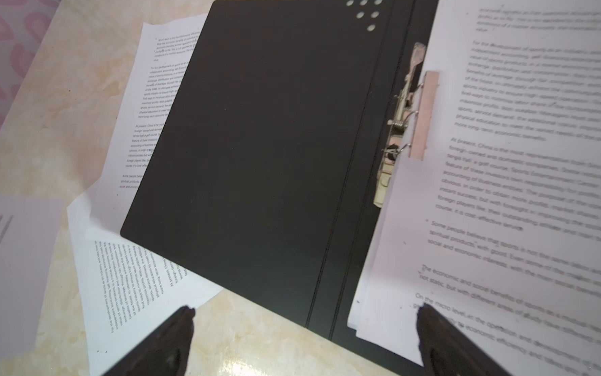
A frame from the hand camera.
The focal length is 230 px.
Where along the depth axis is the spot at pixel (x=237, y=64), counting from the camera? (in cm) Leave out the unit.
27.0
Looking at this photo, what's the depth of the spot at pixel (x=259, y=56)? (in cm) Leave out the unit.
26.3
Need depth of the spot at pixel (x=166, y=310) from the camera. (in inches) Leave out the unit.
8.8
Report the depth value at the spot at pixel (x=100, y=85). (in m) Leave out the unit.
0.349
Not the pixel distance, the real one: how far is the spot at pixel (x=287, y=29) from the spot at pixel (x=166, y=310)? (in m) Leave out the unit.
0.306
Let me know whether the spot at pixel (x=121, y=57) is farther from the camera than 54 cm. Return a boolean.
false
